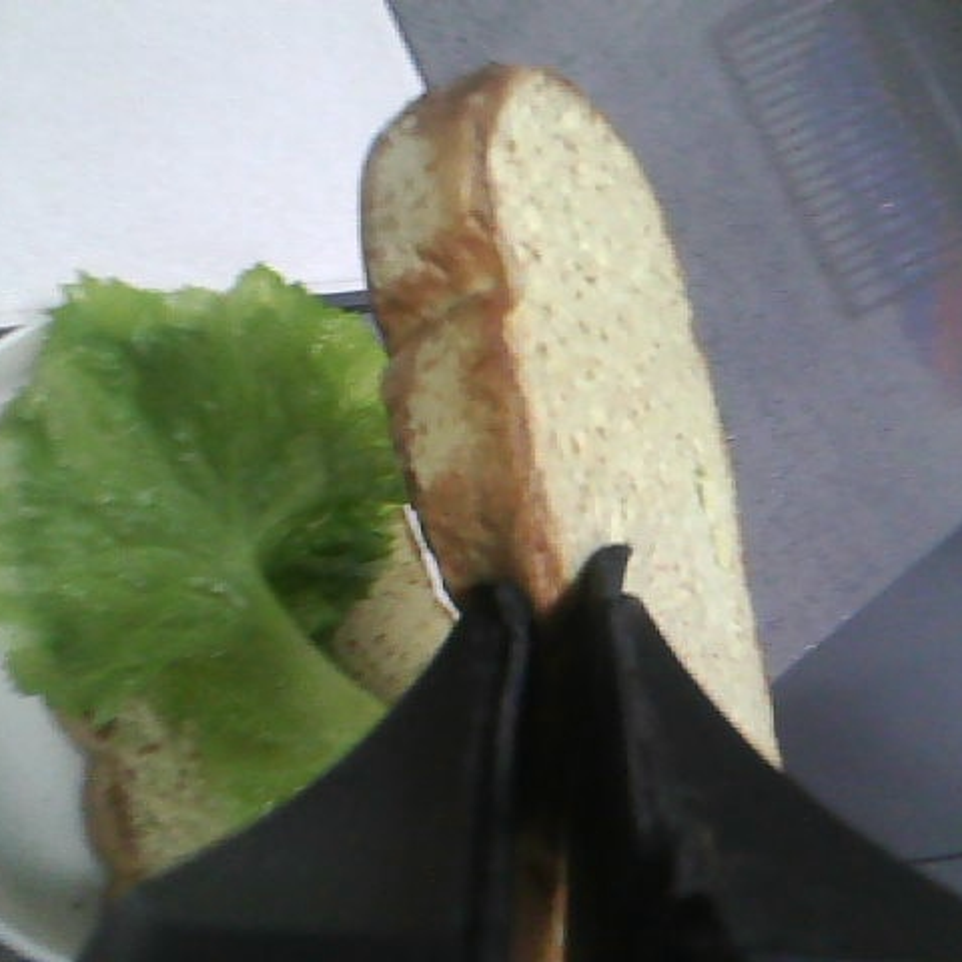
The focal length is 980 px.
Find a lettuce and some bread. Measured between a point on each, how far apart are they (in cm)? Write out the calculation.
Lettuce: at (165, 526), depth ≈ 23.7 cm
Bread: at (556, 429), depth ≈ 11.8 cm
Offset in the image plane ≈ 9.8 cm
Depth offset = 23.7 - 11.8 = 11.9 cm
Total distance = √(offset in the image plane² + depth offset²) = √(9.8² + 11.9²) = 15.4 cm
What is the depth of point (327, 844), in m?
0.065
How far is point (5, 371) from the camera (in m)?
0.247
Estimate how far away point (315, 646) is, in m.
0.261
